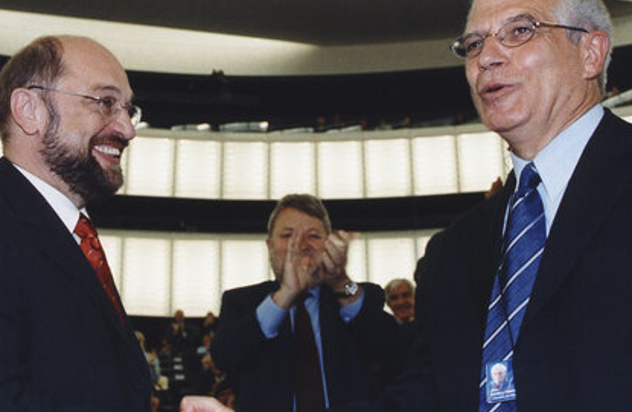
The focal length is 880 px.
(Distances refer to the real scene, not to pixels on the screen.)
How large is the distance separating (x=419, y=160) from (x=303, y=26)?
3214mm

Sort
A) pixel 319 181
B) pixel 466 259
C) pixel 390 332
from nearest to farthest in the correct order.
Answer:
pixel 466 259
pixel 390 332
pixel 319 181

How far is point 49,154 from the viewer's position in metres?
2.07

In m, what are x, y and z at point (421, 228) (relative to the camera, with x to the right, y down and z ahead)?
(1.83, 0.41, 15.48)

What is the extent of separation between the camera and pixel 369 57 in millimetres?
17200

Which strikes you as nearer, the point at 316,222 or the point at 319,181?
the point at 316,222

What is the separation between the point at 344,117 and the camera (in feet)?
55.3

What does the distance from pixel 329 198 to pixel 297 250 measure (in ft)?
39.2

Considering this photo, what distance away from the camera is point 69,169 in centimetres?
209

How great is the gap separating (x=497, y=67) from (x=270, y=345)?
6.90 feet

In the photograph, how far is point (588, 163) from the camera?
1.59 meters

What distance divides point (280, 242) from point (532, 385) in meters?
2.41

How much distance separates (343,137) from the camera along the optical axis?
1595 centimetres

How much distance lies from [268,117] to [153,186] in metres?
2.64

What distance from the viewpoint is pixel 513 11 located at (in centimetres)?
185

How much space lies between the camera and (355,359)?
3699 mm

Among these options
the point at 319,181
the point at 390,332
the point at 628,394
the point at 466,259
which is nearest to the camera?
the point at 628,394

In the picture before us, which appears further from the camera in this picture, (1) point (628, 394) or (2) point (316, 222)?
(2) point (316, 222)

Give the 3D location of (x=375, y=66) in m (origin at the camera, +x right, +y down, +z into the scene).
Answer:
(1.13, -2.68, 17.04)

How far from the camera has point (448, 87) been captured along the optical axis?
16.6 meters

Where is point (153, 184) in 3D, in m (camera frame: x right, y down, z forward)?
(-2.86, -0.37, 15.30)

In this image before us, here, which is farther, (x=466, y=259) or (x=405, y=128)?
(x=405, y=128)

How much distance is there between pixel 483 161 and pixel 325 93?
336 cm
